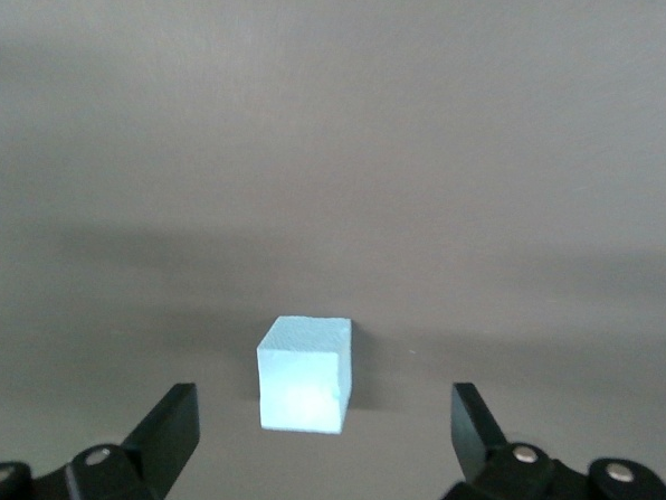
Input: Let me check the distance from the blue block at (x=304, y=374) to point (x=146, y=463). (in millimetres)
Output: 178 mm
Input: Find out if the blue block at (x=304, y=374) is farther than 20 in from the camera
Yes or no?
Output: no
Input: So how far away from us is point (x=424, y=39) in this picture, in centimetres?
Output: 29.0 cm
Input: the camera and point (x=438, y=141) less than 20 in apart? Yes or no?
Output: yes
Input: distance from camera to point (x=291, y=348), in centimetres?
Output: 29.2 cm
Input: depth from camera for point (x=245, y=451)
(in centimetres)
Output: 39.2 cm
